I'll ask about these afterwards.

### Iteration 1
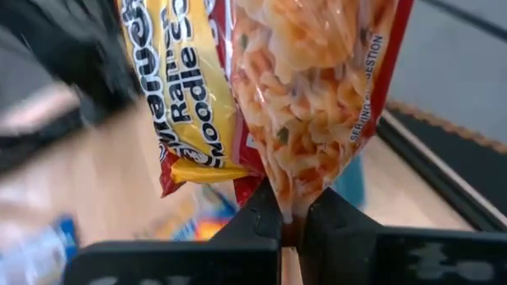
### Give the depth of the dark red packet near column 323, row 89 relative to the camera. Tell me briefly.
Around 71 millimeters.

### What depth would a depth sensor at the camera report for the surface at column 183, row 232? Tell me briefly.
Estimated at 381 millimeters.

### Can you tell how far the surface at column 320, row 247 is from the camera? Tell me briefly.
63 millimeters from the camera.

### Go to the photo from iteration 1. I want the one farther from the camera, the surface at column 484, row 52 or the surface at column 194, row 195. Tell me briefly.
The surface at column 484, row 52 is further.


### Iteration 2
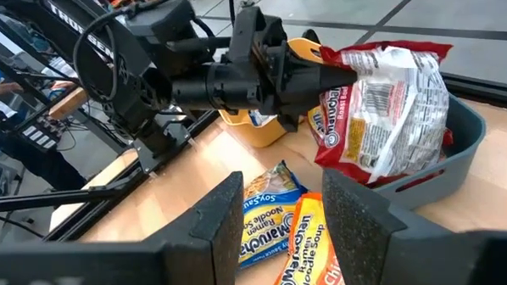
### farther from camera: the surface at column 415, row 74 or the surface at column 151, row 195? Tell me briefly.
The surface at column 151, row 195 is deeper.

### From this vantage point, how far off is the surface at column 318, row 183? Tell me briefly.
Approximately 396 millimeters.

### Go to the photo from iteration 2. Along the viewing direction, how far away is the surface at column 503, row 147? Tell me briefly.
Around 302 millimeters.


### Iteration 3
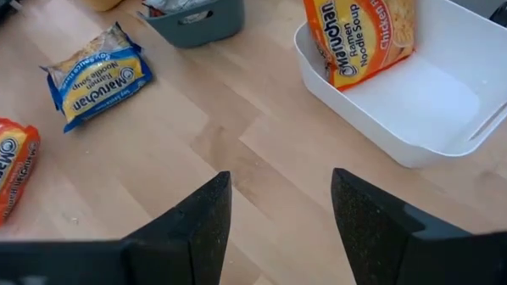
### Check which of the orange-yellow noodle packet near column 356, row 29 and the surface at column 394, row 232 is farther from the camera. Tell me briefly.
Looks like the orange-yellow noodle packet near column 356, row 29.

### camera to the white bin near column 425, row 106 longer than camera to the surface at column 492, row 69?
Yes

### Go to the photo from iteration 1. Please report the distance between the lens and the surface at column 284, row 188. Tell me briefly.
78 millimeters or so.

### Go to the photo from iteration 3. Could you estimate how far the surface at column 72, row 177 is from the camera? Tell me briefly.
About 376 millimeters from the camera.

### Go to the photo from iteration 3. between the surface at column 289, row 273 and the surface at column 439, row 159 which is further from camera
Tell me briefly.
The surface at column 289, row 273 lies farther out.

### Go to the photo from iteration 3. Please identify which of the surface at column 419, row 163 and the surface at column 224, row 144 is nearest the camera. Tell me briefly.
Going with the surface at column 419, row 163.

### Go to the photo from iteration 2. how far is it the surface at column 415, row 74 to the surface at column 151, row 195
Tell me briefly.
Straight line: 513 millimeters.

